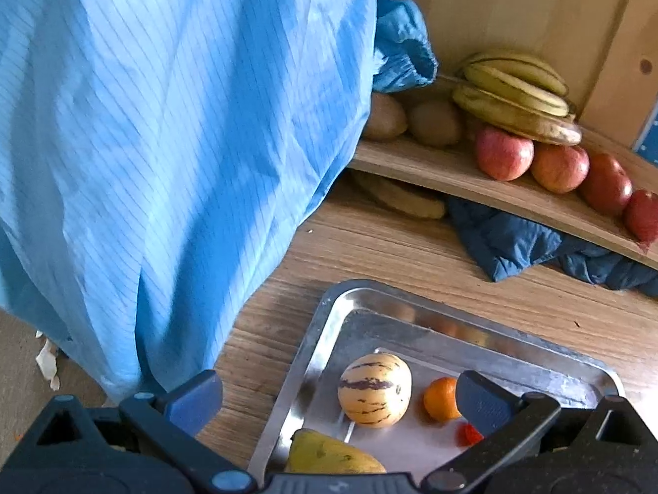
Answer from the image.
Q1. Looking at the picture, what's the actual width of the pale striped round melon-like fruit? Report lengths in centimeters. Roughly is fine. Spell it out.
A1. five centimetres

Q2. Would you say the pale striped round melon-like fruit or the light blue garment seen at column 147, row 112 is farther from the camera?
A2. the pale striped round melon-like fruit

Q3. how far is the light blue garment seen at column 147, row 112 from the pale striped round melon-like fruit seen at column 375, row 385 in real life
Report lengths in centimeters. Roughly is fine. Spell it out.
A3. nineteen centimetres

